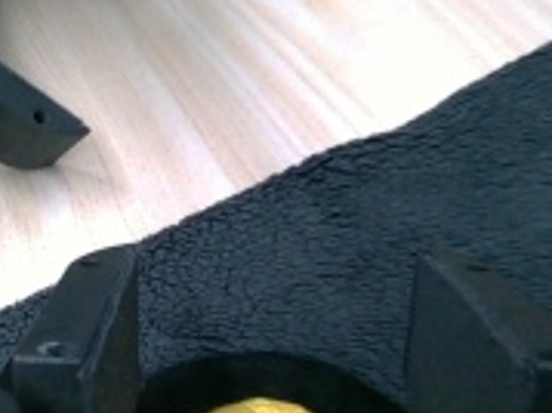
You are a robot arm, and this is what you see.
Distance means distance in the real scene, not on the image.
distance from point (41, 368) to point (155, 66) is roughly 5.2 inches
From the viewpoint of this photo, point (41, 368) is 2.5 inches away.
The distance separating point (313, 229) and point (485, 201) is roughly 1.4 inches.
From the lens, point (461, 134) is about 5.9 inches away.
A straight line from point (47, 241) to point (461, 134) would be 3.7 inches long.
